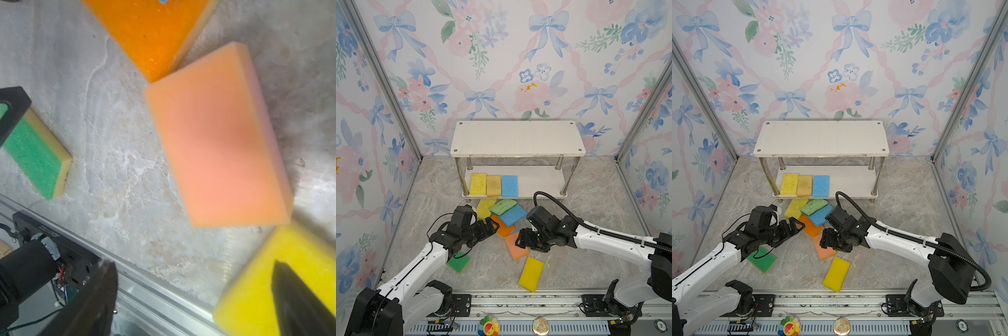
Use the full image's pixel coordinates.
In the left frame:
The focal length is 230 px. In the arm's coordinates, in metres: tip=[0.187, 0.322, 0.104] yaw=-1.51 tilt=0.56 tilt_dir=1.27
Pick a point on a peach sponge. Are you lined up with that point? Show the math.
Peach sponge: at (217, 136)
Going straight down, the gripper lands at: (241, 204)
Gap right in the picture: about -0.017 m
Gap up in the picture: about 0.039 m
Picture right, in the arm's axes = (cos(yaw), sin(yaw)) = (cos(-1.51), sin(-1.51)) = (0.061, -0.998)
Picture up, in the arm's axes = (-sin(yaw), cos(yaw)) = (0.998, 0.061)
Move = gap right * picture right + gap up * picture up = -0.017 * (0.061, -0.998) + 0.039 * (0.998, 0.061) = (0.038, 0.019) m
Goal = tip + move = (0.187, 0.322) + (0.038, 0.019) = (0.225, 0.341) m
Length of the move = sqrt(0.038^2 + 0.019^2) = 0.042 m
Lined up (within 0.02 m)? 0.042 >= 0.02, so no
